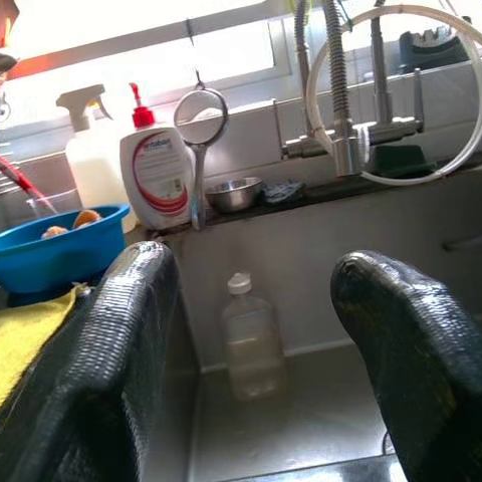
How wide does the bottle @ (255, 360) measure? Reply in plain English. Around 71 mm across.
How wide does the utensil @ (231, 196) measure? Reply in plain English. Around 75 mm across.
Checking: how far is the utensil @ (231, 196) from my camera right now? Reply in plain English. Around 537 mm.
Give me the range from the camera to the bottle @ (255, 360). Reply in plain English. The bottle @ (255, 360) sits about 524 mm away.
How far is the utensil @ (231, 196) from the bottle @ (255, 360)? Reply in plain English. approx 219 mm
